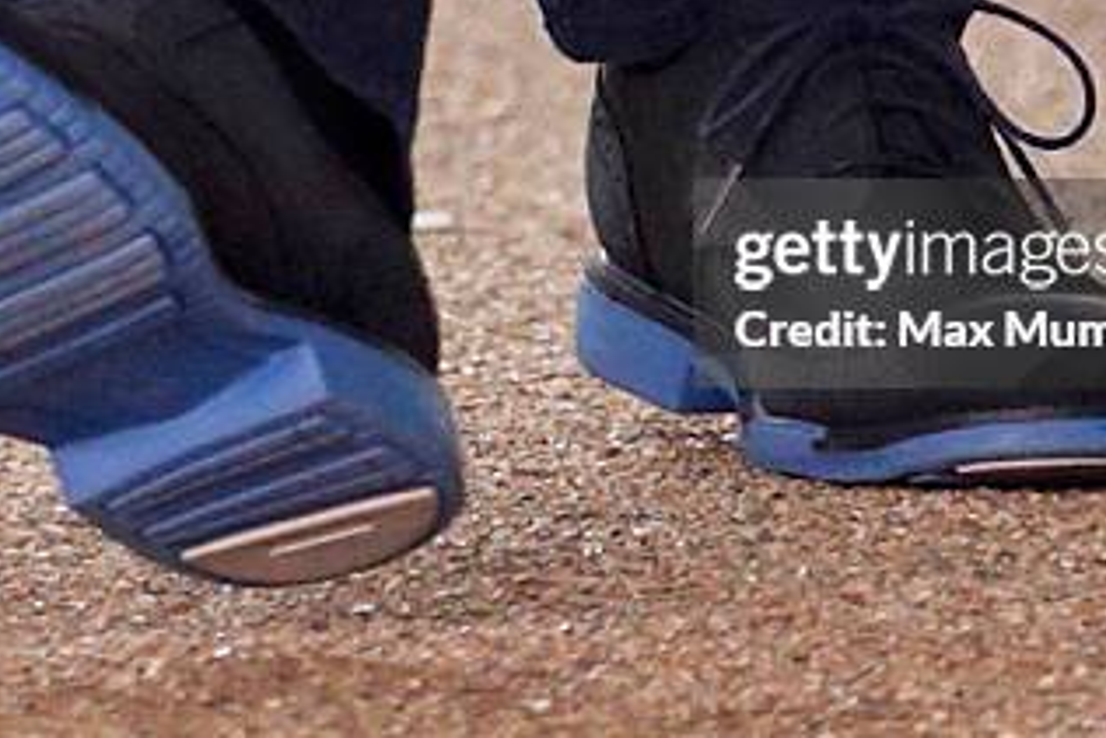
Prompt: How far apart, point to point, are the shoelace at column 904, row 36 and the shoe tongue at column 876, row 124? A rough figure will do. Don't use digits.
Response: Four centimetres.

Prompt: Estimate how far from the lens the shoe heel at column 278, row 470 is. A rough figure will do. Don't use digits.
Response: One hundred eighty-three centimetres.

Prompt: Estimate the true distance between the shoe heel at column 278, row 470 and the black shoe at column 92, row 246. A rough figure will do. Don't use digits.
Response: Ten centimetres.

Prompt: Which of these two is further from the camera: the black shoe at column 92, row 246, the spot at pixel column 782, row 375?
Response: The spot at pixel column 782, row 375.

Prompt: i need the depth for the shoelace at column 904, row 36
A rough figure will do. Don't use digits.
Response: Two hundred ten centimetres.

Prompt: Which of these is closer to the viewer: the spot at pixel column 498, row 148 or the shoe tongue at column 876, row 124?
Response: The shoe tongue at column 876, row 124.

Prompt: please estimate depth for the spot at pixel column 778, row 103
A rough figure will do. Don't use digits.
Response: Two hundred nine centimetres.

